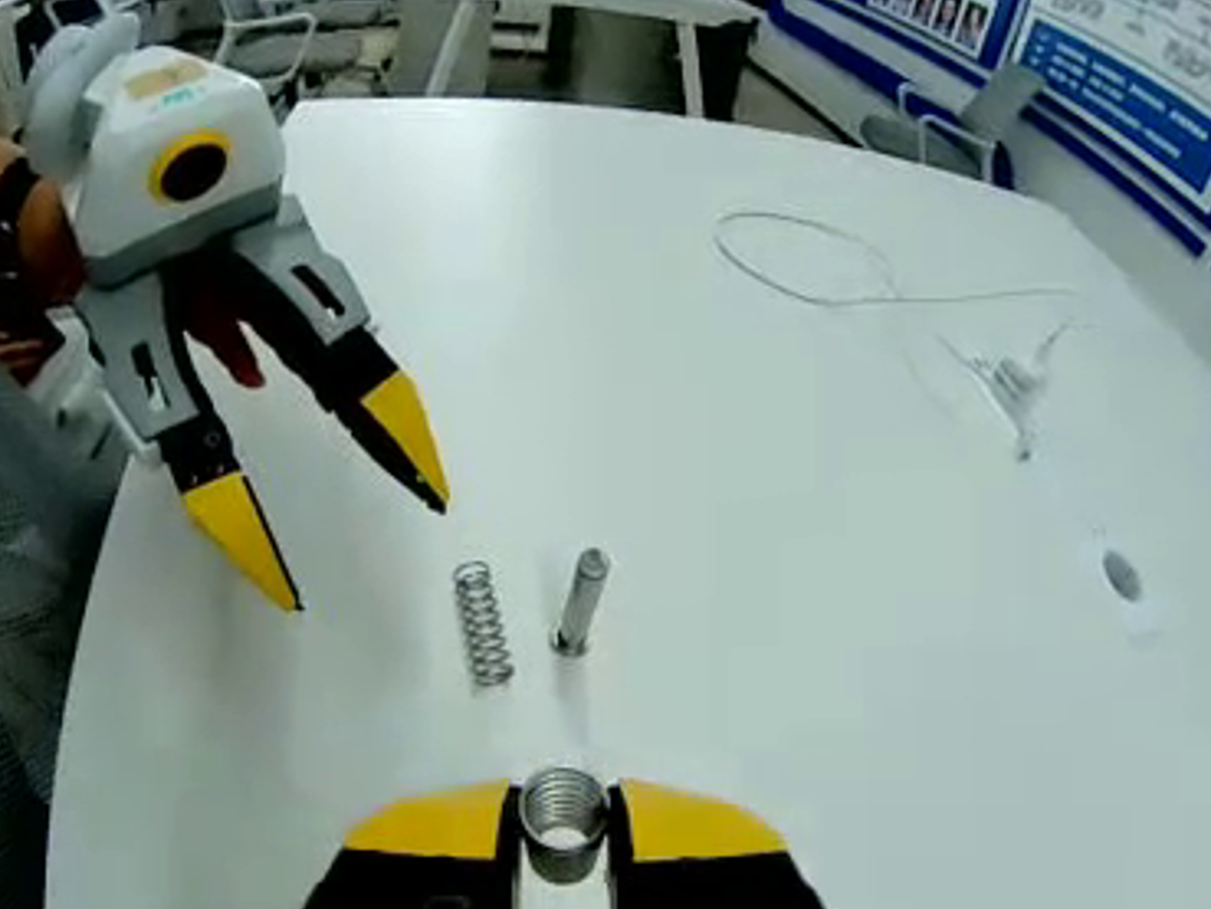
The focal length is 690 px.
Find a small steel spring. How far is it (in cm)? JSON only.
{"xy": [493, 667], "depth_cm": 26.5}
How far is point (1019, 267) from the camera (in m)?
0.670
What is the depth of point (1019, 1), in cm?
184.3
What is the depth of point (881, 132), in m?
2.174
